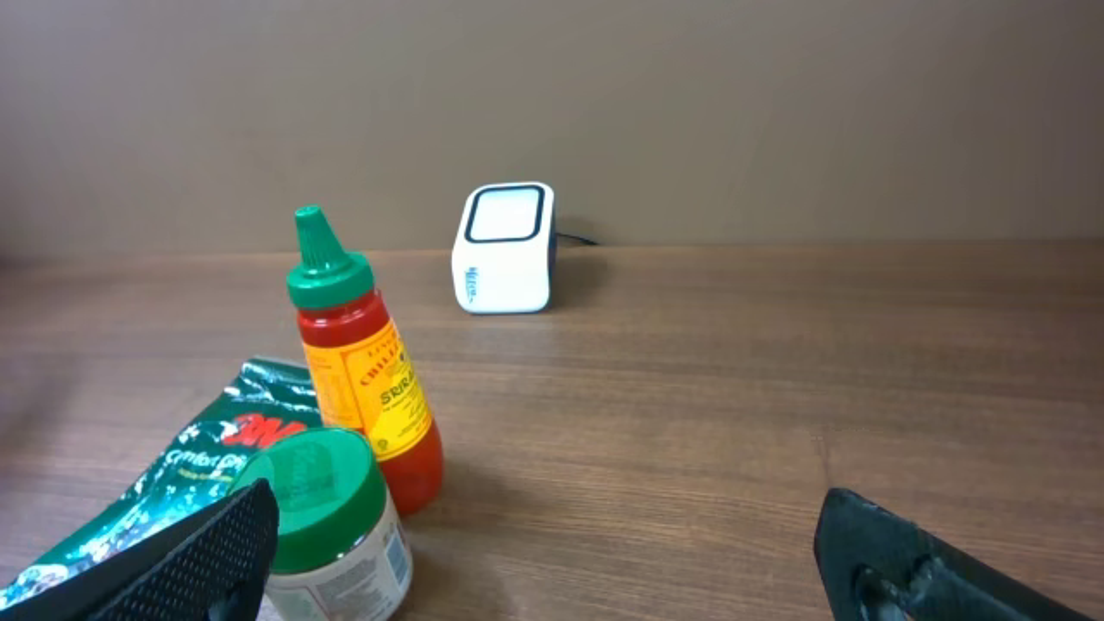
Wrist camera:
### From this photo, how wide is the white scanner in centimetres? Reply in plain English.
Somewhere near 9.4 centimeters.

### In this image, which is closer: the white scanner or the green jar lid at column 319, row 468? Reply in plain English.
That would be the green jar lid.

